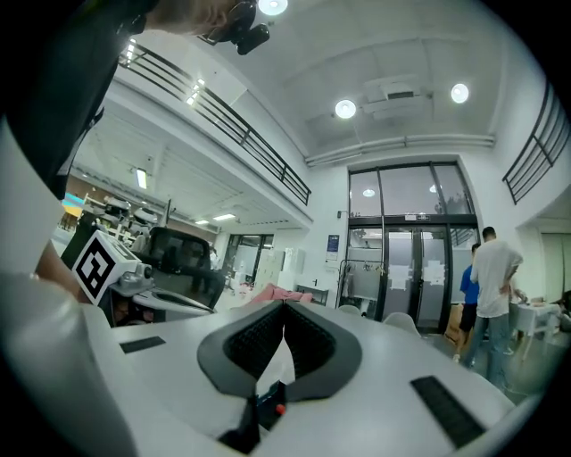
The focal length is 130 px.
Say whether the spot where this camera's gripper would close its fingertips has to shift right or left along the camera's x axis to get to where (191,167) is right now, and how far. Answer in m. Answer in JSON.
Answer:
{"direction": "left", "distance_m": 1.929}

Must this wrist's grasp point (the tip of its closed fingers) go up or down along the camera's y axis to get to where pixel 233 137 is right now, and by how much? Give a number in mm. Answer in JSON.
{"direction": "up", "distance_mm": 1809}

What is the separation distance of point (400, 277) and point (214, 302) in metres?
3.673

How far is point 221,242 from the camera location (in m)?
5.840

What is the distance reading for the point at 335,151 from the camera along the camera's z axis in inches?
141.86

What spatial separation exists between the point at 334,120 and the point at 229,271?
6.568 metres

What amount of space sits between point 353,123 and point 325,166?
160.9 centimetres

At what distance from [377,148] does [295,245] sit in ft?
12.322

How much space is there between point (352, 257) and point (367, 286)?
82.6cm

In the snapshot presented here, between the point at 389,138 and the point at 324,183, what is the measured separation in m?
2.324

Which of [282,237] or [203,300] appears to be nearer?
[203,300]

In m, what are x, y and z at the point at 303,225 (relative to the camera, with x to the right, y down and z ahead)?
(0.491, -0.147, 3.632)

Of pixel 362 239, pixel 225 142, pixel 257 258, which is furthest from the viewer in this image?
pixel 257 258

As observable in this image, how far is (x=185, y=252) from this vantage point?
0.537 metres

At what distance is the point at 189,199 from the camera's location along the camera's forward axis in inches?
146.45

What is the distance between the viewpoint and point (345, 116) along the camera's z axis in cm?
265.6

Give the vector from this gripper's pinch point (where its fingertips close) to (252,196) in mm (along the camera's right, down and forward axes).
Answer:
(-666, -752, 2581)

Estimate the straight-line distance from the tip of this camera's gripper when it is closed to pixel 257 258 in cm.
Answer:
496.2

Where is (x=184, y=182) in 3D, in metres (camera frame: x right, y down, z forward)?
(-2.547, -1.215, 2.821)

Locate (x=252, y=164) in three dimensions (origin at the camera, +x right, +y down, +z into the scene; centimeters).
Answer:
(-60.1, -118.2, 223.4)

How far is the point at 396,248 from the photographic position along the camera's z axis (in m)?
2.738

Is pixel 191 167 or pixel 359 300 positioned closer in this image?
pixel 191 167

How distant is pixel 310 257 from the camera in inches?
142.16

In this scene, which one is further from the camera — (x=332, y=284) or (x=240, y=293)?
(x=240, y=293)

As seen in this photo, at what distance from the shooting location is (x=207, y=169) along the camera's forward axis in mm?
2022

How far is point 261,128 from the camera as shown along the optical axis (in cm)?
275.9

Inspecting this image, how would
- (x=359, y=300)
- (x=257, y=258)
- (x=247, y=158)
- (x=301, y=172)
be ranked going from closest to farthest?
1. (x=247, y=158)
2. (x=359, y=300)
3. (x=301, y=172)
4. (x=257, y=258)
